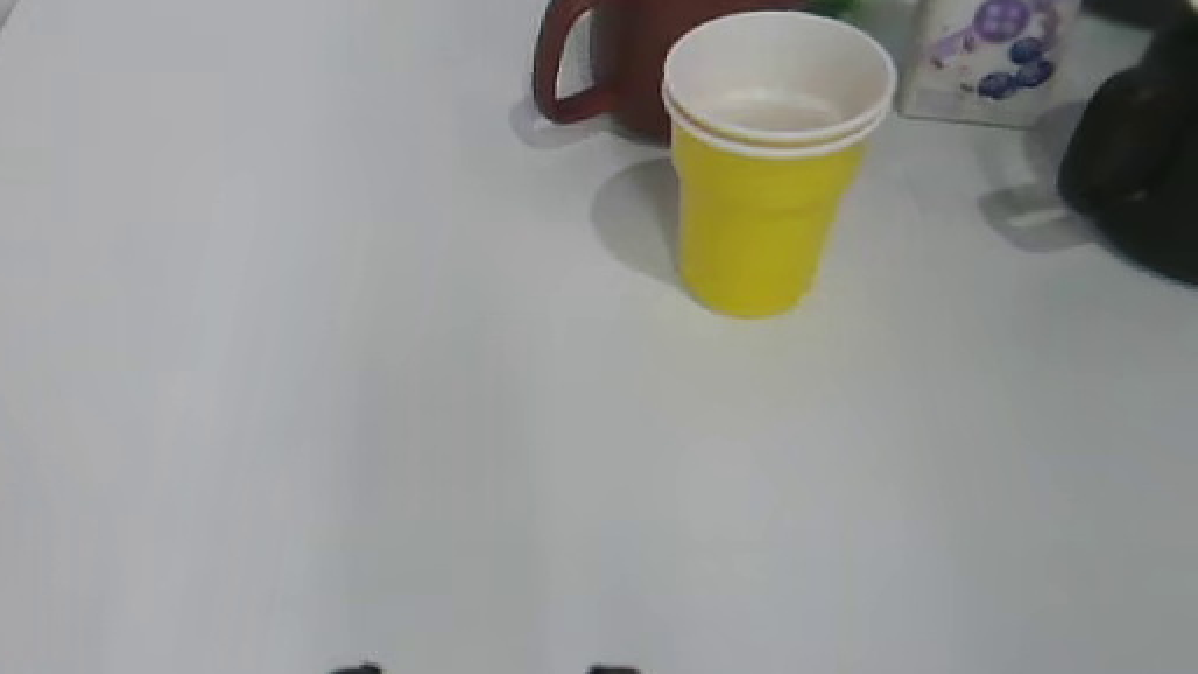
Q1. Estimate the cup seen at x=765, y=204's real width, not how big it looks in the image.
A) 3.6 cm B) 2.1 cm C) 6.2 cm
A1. C

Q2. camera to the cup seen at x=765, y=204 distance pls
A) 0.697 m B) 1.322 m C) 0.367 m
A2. C

